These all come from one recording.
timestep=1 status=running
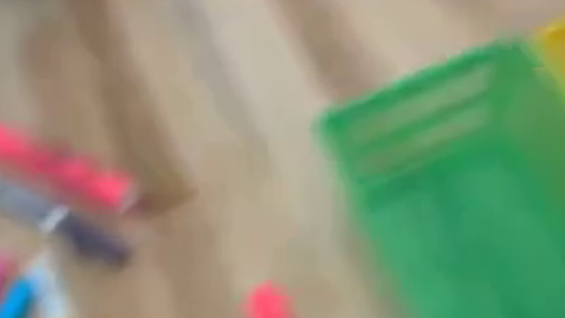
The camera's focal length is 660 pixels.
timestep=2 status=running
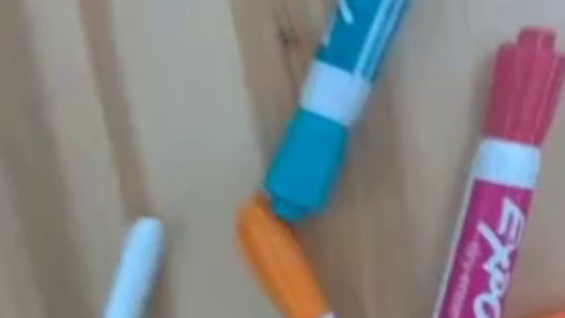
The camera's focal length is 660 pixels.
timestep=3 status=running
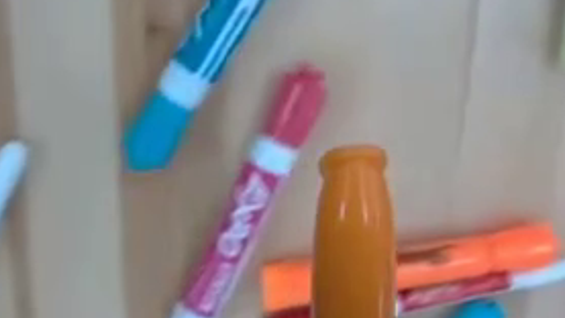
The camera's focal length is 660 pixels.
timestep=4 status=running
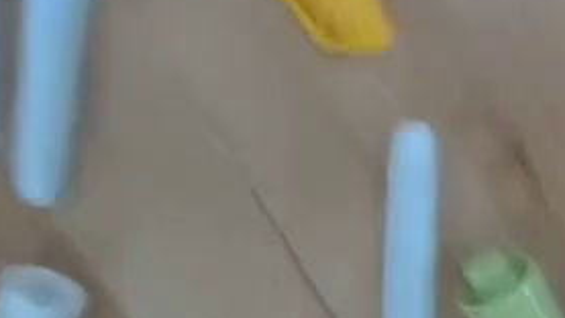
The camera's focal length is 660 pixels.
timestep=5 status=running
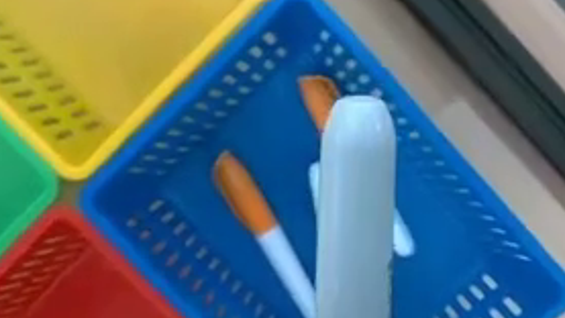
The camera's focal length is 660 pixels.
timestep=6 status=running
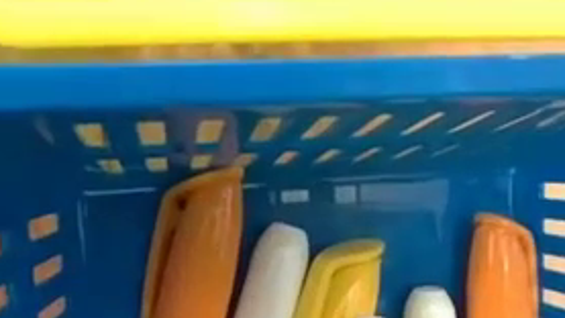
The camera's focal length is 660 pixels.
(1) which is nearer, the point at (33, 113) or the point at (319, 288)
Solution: Going with the point at (33, 113).
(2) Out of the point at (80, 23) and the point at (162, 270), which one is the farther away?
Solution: Farther: the point at (162, 270)
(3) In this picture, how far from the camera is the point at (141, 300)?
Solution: About 12.0 cm.
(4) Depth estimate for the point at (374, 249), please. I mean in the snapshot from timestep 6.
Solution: Close to 12.2 cm.
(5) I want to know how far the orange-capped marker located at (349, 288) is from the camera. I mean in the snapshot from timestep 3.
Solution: 9.0 cm from the camera.
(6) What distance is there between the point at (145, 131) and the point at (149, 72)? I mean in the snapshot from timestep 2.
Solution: My estimate is 1.7 cm.
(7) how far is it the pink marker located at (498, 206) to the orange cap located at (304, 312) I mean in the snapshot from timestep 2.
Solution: About 5.9 cm apart.
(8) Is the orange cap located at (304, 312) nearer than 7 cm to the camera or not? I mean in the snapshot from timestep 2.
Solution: no
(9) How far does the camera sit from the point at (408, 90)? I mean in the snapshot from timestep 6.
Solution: It's 7.5 cm away.
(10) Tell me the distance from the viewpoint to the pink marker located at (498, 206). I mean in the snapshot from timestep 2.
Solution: I'd say 16.6 cm.
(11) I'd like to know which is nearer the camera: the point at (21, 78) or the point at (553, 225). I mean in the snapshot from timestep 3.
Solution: The point at (21, 78) is nearer the lens.
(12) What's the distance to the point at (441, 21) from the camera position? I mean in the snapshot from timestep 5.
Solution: That's 27.0 cm.
